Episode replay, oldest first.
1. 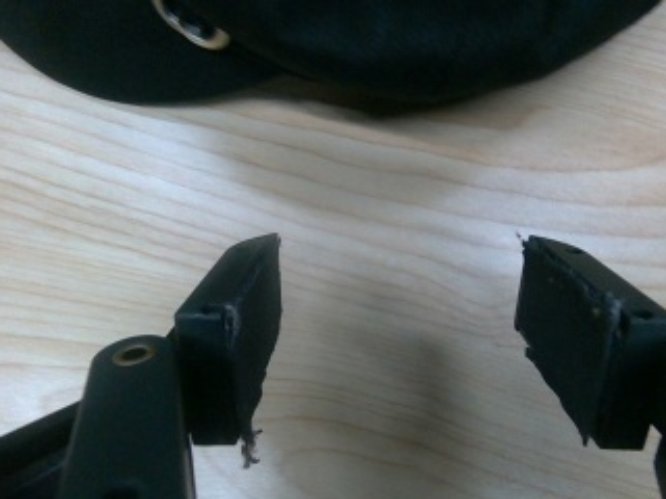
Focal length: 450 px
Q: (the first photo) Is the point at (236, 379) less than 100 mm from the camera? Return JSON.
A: {"answer": true}
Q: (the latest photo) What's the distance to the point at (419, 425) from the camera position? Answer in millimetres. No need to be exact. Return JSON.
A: {"answer_mm": 130}
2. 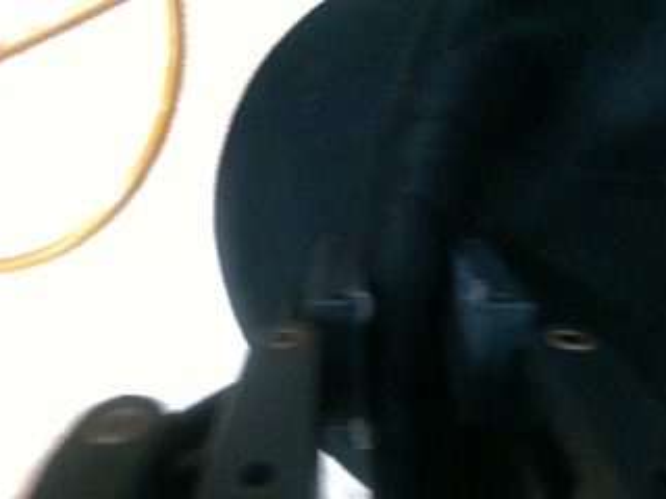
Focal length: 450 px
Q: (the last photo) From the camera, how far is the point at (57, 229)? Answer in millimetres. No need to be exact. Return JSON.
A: {"answer_mm": 169}
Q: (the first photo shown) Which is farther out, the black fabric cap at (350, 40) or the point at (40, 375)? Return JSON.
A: {"answer": "point at (40, 375)"}
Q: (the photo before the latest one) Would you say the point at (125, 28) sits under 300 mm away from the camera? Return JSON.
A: {"answer": true}
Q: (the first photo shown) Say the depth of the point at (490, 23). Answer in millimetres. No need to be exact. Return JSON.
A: {"answer_mm": 103}
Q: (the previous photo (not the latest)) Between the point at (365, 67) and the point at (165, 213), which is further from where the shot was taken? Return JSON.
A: {"answer": "point at (165, 213)"}
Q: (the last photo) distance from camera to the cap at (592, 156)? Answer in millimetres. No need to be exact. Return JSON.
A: {"answer_mm": 121}
